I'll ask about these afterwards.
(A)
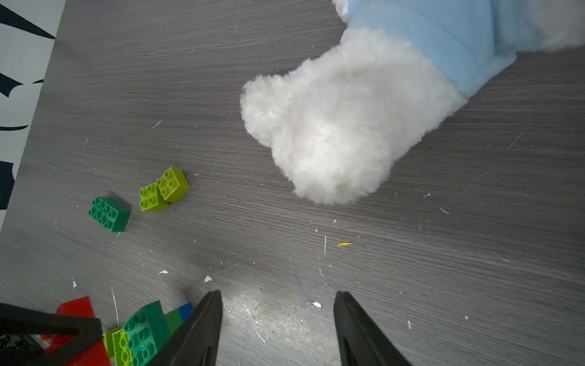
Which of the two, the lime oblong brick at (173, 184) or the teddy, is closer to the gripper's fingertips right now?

The teddy.

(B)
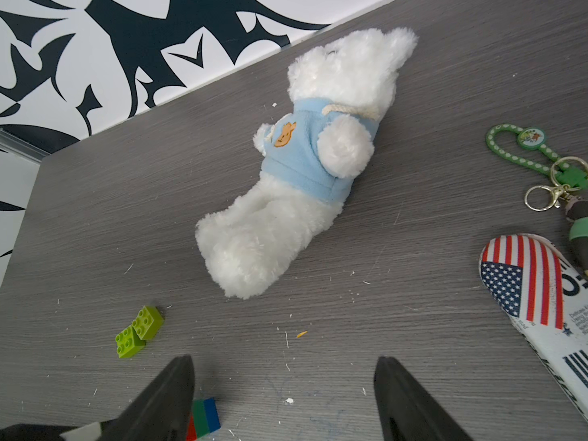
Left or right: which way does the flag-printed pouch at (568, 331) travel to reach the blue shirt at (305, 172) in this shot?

Left.

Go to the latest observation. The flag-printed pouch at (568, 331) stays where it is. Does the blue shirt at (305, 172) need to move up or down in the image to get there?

Down.

